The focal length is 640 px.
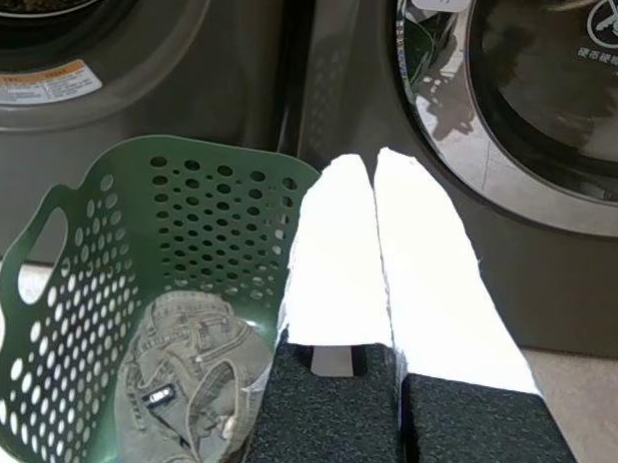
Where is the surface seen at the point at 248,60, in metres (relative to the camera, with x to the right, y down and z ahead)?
(-0.065, -0.186, 0.690)

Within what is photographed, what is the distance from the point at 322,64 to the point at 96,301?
0.390 meters

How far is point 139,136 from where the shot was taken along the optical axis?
0.772m

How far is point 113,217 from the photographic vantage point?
2.607ft

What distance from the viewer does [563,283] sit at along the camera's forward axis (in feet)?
2.831

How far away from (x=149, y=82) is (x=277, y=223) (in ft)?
0.795

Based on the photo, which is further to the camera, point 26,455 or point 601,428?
point 601,428

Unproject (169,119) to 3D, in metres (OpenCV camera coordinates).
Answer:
(-0.163, -0.132, 0.750)

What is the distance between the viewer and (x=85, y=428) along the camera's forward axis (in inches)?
31.31

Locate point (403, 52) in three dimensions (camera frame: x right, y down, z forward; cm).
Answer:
(9.1, -17.2, 60.9)

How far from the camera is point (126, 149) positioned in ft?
2.490

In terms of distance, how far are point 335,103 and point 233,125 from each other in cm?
13.6

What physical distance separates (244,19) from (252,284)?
0.418 metres

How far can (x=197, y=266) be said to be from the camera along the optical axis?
0.934 metres

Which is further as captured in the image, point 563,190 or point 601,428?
point 601,428

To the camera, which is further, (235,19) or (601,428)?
(601,428)

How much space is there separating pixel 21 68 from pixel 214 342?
16.09 inches

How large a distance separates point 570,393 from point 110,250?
697 millimetres

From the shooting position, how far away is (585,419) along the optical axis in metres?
0.953

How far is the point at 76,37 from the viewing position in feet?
2.327

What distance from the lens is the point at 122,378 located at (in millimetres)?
870
